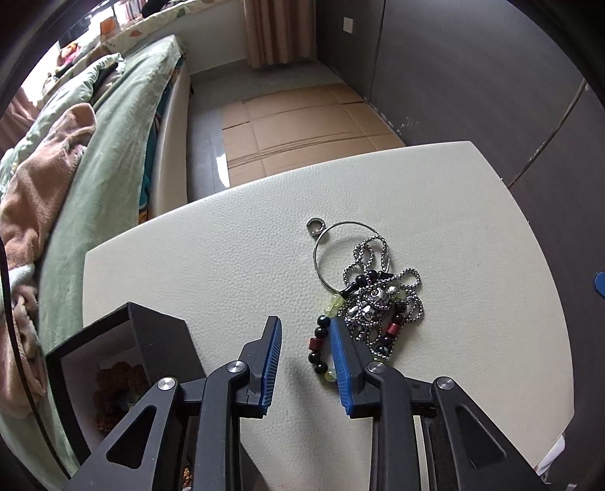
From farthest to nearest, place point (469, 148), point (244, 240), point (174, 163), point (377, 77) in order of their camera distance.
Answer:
1. point (377, 77)
2. point (174, 163)
3. point (469, 148)
4. point (244, 240)

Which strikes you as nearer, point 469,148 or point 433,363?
point 433,363

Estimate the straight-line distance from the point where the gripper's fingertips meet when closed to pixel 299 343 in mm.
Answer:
13

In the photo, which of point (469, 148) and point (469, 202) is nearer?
point (469, 202)

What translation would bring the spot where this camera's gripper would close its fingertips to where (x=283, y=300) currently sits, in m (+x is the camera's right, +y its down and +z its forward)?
(-0.013, -0.012, 0.010)

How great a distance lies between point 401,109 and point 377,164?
781 millimetres

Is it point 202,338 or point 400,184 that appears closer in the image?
point 202,338

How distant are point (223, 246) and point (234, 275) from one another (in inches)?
0.90

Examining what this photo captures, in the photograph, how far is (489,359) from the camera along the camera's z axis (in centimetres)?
11.7

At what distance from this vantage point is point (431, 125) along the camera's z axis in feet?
1.931

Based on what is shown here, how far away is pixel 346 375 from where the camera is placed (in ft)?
0.239

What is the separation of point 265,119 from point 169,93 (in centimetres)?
42.6

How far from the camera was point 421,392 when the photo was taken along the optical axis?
0.063 meters

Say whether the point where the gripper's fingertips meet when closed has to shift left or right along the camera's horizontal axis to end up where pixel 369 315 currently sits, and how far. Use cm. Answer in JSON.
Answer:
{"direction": "right", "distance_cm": 3.8}

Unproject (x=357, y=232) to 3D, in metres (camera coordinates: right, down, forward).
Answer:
(0.036, -0.020, 0.154)

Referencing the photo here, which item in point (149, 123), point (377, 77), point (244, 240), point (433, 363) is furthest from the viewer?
point (377, 77)

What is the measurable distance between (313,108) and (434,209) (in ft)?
3.115

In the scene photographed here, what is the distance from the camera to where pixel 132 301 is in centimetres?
14.0

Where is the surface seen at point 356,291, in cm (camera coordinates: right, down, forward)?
(3.0, 1.7, 13.4)

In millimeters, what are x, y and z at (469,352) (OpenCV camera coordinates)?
(113, 62, 121)

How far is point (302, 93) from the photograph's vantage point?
3.015ft

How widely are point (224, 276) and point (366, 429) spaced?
0.133 m

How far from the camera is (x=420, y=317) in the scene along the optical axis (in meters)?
0.132

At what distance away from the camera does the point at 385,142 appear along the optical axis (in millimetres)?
773

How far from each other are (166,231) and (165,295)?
2.04 inches

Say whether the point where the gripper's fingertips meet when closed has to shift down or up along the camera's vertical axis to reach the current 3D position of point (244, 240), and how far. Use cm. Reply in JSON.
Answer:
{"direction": "up", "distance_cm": 5.0}

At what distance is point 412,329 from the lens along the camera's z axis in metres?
0.131
